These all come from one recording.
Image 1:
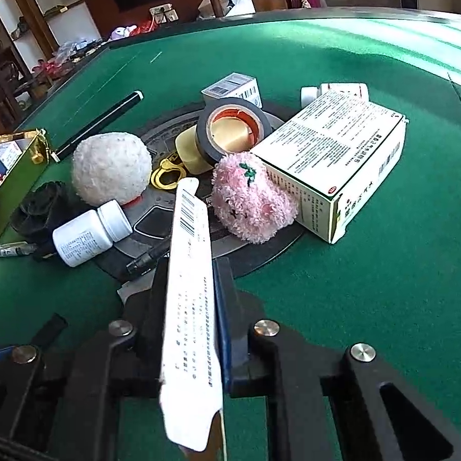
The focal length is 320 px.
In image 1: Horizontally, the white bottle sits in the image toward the left.
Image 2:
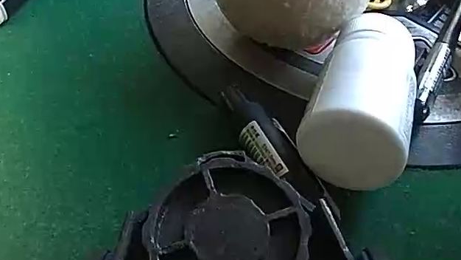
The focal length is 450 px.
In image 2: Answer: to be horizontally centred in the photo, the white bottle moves left.
